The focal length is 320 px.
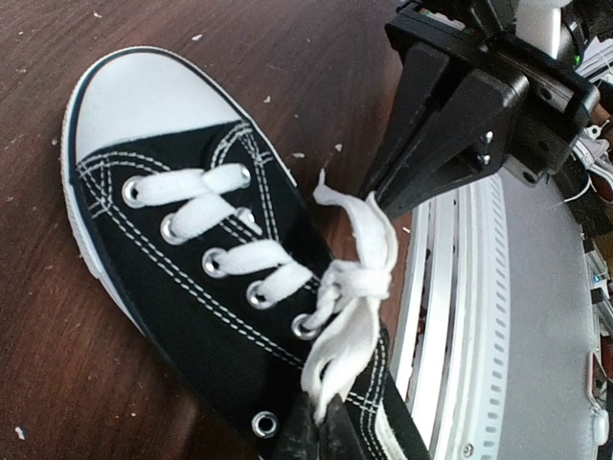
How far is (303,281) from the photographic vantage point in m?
0.10

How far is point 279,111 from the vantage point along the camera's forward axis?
181mm

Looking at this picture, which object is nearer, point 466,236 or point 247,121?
point 247,121

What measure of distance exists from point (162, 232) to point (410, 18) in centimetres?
13.9

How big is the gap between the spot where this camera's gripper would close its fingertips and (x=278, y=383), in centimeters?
1.5

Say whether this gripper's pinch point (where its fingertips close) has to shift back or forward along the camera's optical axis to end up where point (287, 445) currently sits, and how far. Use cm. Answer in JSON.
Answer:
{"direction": "back", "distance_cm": 2.9}

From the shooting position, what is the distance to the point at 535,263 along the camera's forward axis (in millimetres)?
311

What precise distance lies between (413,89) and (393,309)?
0.387ft

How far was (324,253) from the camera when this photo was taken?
5.25 inches

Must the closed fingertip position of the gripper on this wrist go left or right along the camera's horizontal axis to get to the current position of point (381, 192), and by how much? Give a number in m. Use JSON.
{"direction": "right", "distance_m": 0.027}

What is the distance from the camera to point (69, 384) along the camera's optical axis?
0.09 meters

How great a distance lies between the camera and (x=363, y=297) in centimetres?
9.2

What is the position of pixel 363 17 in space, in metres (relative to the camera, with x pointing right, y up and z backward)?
(0.053, 0.244, -0.295)

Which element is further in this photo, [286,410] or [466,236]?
[466,236]

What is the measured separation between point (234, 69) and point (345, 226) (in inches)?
4.61

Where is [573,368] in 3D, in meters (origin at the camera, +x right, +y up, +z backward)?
(0.346, -0.172, -0.314)

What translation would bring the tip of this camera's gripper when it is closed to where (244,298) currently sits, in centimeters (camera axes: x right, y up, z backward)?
(-2.3, 3.5, -0.3)

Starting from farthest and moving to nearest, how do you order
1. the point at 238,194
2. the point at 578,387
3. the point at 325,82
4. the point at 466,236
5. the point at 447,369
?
the point at 578,387
the point at 466,236
the point at 325,82
the point at 447,369
the point at 238,194

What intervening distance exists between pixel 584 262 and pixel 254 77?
652 millimetres

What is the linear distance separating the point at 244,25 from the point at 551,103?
20.0 centimetres

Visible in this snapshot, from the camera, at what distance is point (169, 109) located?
102 mm

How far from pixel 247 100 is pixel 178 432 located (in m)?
0.17

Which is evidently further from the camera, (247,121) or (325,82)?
(325,82)

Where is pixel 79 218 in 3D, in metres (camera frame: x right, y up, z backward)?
(-0.078, 0.007, -0.087)

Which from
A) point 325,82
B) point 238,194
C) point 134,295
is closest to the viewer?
point 134,295

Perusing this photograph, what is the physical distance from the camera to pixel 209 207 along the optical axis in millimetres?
91

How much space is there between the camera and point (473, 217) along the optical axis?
0.845 feet
